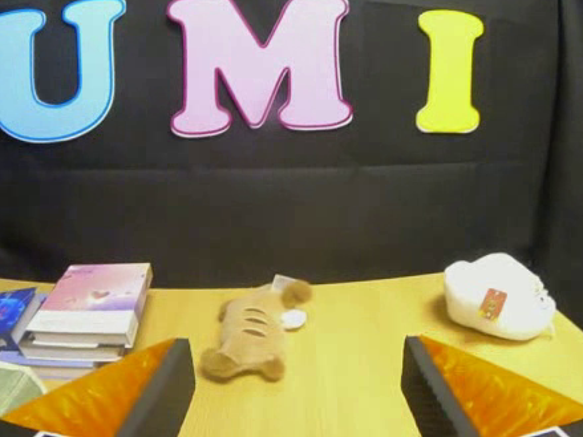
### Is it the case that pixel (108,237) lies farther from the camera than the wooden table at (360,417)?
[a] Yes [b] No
a

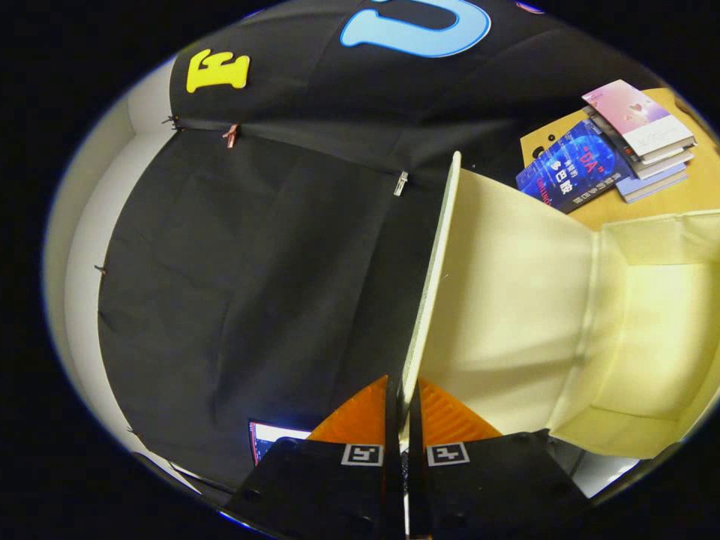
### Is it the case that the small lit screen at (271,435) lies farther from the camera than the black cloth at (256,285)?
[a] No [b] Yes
a

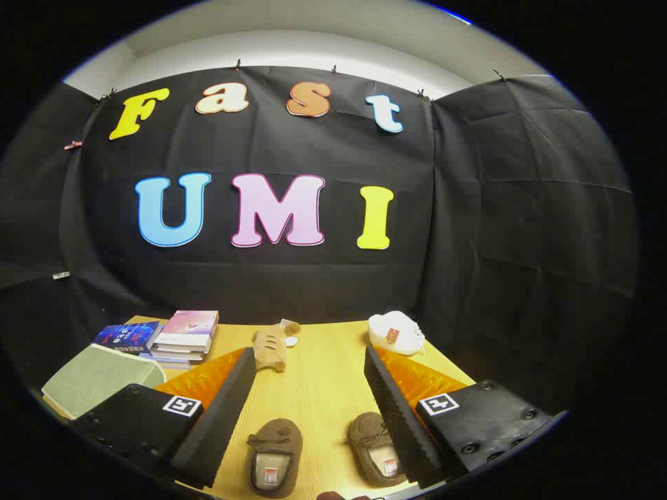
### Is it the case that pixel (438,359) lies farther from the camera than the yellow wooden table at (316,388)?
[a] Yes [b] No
a

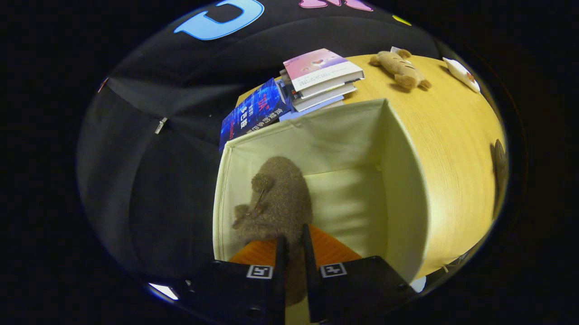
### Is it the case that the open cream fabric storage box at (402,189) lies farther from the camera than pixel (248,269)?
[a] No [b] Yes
b

